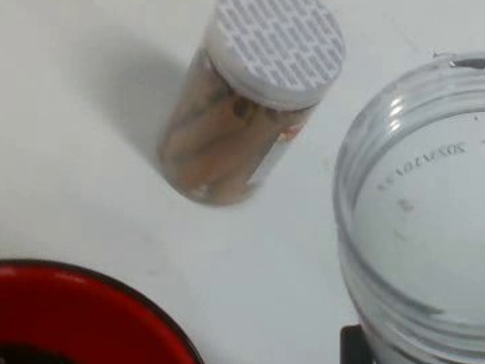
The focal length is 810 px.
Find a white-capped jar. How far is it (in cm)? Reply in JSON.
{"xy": [267, 64], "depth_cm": 36.4}
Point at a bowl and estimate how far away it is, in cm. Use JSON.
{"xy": [72, 310], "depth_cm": 35.8}
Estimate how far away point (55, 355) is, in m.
0.373
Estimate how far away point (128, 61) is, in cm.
47.4
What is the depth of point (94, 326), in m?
0.363
